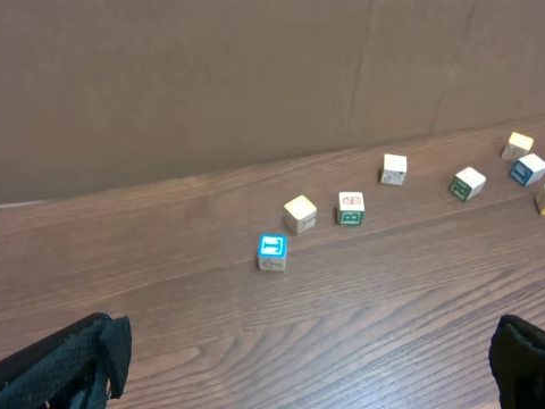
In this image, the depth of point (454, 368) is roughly 35 cm.
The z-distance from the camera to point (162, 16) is 40 cm.
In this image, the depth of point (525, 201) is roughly 49 cm.
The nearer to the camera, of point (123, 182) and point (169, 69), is point (169, 69).
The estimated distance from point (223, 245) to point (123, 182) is 19 cm.
